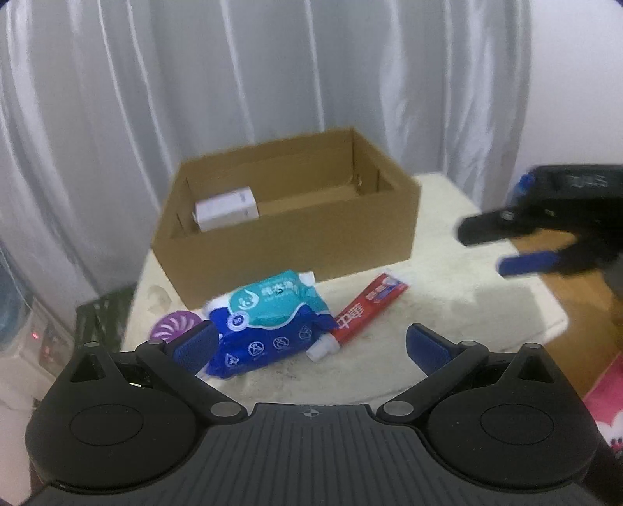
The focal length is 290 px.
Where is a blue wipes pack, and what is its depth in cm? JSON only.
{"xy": [269, 323], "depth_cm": 24.5}
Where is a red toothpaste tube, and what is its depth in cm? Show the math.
Pixel: (366, 311)
Edges: (345, 307), (364, 328)
Apparent size = √((364 − 345)² + (328 − 307)²) = 28 px
Physical size ≈ 2.8 cm
Depth = focal length × physical size ÷ apparent size = 290 × 2.8 ÷ 28 = 29.0 cm
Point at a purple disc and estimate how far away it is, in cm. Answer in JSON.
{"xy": [171, 325], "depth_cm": 25.5}
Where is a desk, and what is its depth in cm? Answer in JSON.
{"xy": [448, 296], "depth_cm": 29.3}
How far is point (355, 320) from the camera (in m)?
0.276
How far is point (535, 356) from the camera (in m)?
0.071
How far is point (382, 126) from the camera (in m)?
0.541
